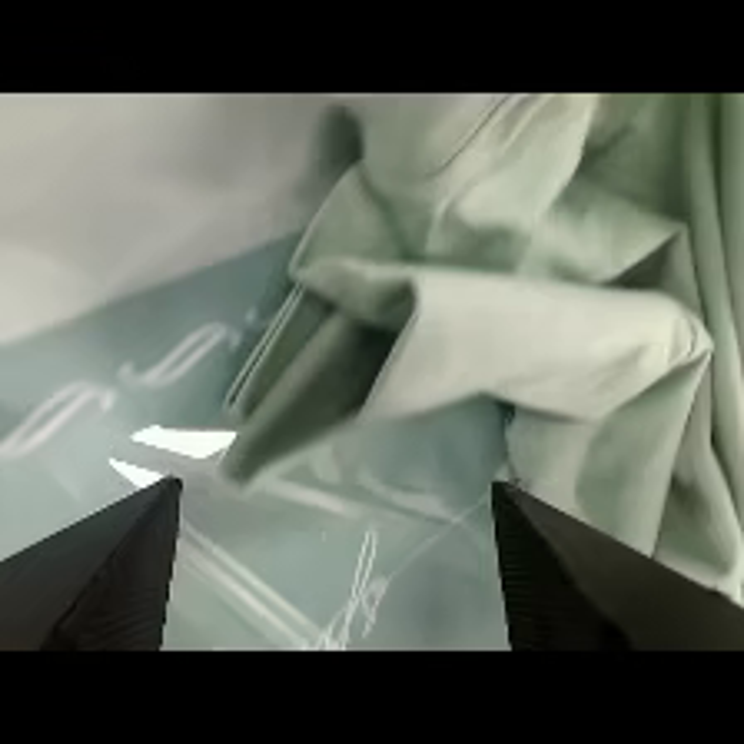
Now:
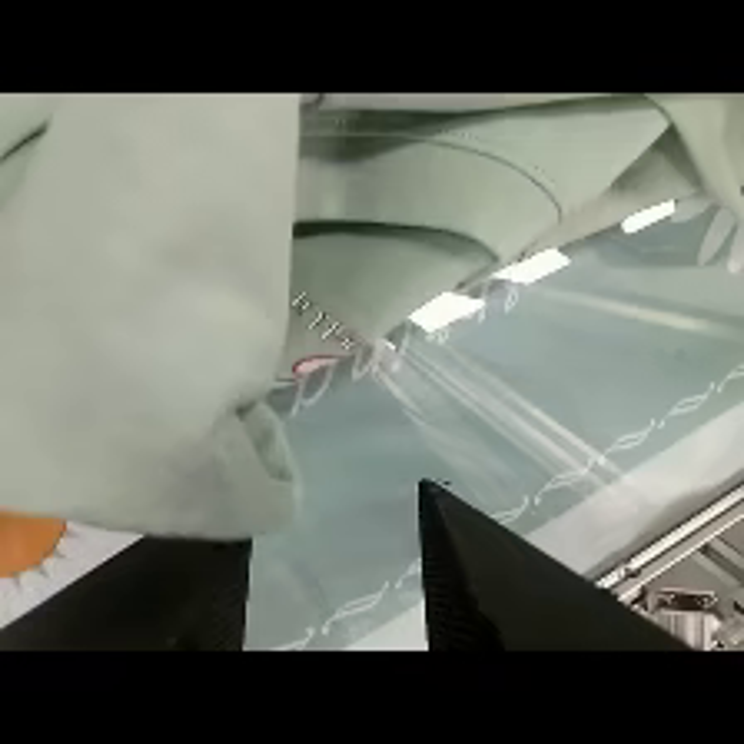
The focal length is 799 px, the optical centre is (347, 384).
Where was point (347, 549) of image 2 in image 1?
out of view
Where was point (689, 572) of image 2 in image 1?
out of view
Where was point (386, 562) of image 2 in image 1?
out of view
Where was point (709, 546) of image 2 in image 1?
out of view
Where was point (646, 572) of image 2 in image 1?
out of view
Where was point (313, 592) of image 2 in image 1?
out of view
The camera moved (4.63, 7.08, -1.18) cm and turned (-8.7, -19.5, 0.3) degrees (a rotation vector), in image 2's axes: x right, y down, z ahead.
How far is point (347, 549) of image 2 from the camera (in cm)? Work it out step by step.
Match in image 1: out of view, so can't triangulate
Estimated depth ≈ 30.0 cm
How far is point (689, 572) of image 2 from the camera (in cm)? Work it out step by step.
Match in image 1: out of view, so can't triangulate
Estimated depth ≈ 40.0 cm
